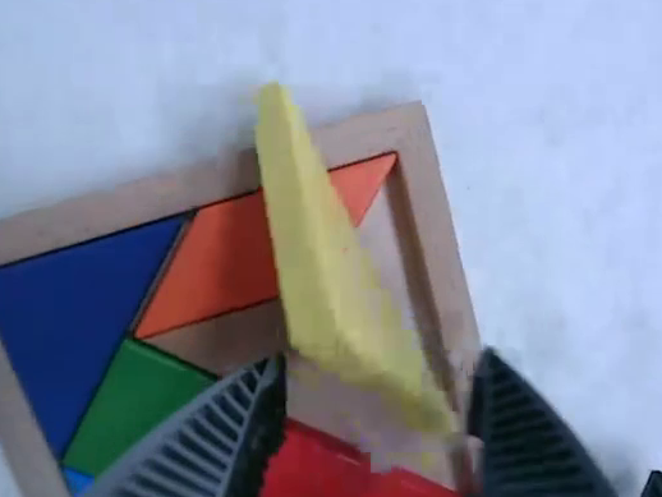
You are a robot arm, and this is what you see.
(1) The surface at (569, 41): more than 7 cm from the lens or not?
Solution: Yes
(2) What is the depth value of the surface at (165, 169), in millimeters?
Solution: I'd say 147 mm.
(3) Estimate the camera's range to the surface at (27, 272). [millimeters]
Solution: Approximately 140 mm.
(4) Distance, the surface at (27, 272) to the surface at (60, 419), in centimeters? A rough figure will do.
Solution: 4 cm or so.
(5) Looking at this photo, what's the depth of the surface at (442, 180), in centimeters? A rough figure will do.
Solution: 16 cm from the camera.
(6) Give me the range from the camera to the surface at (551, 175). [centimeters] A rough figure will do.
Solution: It's 17 cm away.
